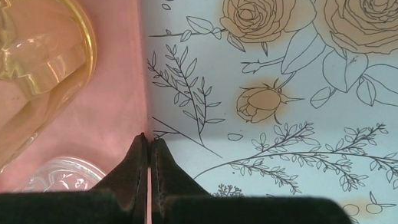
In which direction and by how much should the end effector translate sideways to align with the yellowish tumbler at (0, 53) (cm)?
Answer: left by 5.0
